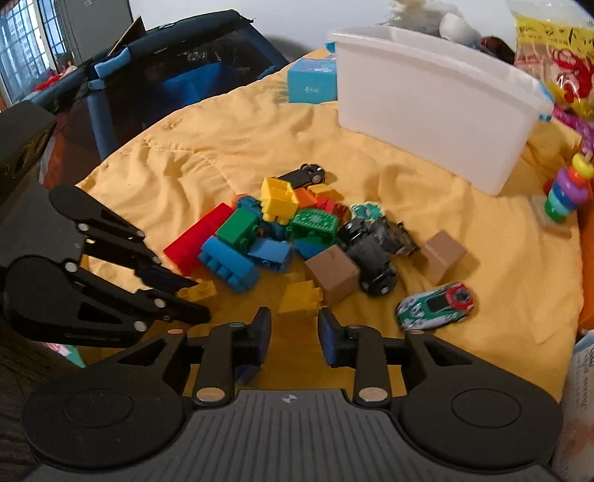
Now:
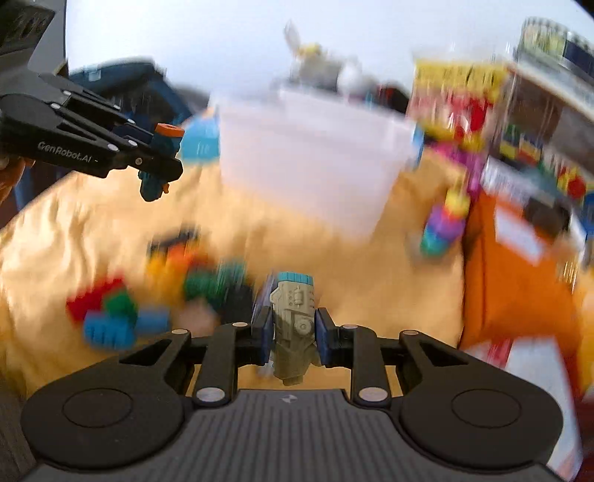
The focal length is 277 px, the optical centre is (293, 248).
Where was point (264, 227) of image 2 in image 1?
[395, 170]
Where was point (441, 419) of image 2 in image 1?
on the gripper
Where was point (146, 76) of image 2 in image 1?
[233, 24]
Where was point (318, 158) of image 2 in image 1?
[452, 99]
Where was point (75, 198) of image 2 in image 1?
[169, 142]
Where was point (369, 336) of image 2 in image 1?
on the gripper
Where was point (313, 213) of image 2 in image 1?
[443, 160]
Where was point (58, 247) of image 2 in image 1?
[150, 190]
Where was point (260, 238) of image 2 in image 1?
[390, 181]
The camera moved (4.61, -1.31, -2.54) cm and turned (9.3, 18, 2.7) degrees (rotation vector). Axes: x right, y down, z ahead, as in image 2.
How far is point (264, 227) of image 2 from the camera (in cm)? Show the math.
Same point in image 1: (395, 170)
Lens distortion: too large to triangulate
Depth ≈ 31.8 cm
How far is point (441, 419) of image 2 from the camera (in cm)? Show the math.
Same point in image 1: it moves with the camera, so can't triangulate
Depth ≈ 4.1 cm
